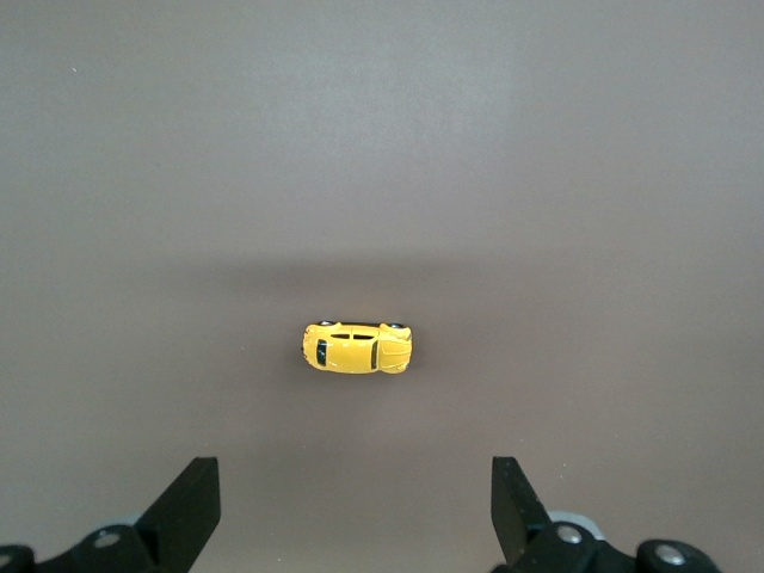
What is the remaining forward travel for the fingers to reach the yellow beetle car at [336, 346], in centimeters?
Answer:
Around 25.3 centimeters
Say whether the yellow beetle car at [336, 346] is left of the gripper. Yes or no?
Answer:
Yes
